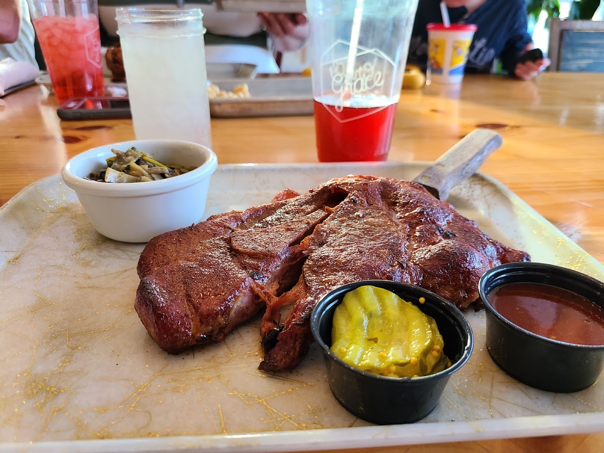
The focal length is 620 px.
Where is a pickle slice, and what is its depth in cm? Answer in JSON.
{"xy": [386, 335], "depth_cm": 29.3}
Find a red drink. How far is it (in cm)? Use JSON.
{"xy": [72, 55], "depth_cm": 67.7}
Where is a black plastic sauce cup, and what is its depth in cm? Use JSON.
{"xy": [387, 389], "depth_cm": 26.7}
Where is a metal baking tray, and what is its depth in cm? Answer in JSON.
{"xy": [265, 98], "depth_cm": 66.4}
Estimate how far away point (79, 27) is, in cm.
65.6
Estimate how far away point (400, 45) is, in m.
0.485
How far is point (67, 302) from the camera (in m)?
0.340
